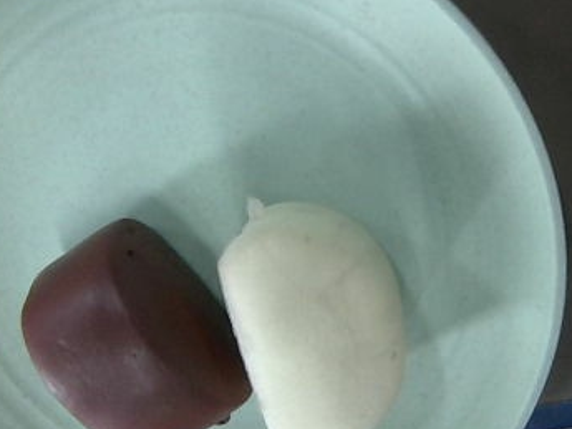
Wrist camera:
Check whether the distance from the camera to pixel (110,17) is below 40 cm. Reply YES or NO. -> YES
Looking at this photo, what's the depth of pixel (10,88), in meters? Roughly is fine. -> 0.22 m
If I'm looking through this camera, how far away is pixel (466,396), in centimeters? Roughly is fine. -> 22 cm
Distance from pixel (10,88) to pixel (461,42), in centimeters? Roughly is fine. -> 13 cm
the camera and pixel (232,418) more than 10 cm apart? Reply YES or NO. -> YES
